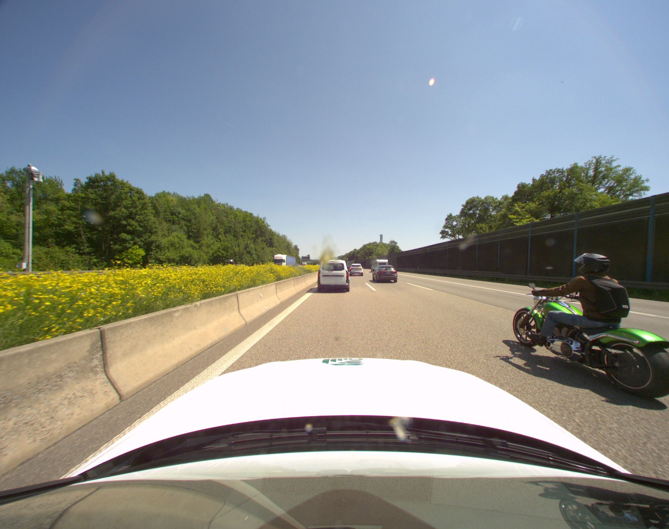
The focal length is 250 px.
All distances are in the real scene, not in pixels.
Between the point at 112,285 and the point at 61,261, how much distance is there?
3437 centimetres

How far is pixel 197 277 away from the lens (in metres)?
5.42

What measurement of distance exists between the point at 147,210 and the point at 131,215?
3144mm

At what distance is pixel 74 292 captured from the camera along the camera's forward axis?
9.27 feet

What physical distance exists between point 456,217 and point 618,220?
66.0 metres

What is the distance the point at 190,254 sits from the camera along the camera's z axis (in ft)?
122

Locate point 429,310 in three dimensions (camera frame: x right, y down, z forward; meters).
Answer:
(2.91, 1.52, 8.11)

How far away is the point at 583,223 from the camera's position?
632 inches

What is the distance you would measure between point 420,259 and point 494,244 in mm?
23616

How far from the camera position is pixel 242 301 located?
6.60 m

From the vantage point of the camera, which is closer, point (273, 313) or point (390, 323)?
point (390, 323)

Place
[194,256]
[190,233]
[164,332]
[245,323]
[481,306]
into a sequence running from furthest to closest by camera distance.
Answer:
[190,233] > [194,256] > [481,306] > [245,323] > [164,332]

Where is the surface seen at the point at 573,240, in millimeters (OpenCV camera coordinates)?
(15615, -1449, 16660)

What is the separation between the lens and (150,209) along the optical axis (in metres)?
33.8

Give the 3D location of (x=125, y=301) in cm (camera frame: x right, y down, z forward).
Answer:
(-308, 54, 361)

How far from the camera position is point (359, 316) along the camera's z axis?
7.21 meters

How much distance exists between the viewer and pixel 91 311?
2.92 meters

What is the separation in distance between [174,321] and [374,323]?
437 cm

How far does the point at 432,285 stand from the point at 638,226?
421 inches

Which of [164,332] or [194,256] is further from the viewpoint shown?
[194,256]

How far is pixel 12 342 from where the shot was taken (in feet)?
8.13

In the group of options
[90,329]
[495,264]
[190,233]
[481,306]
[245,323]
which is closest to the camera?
[90,329]
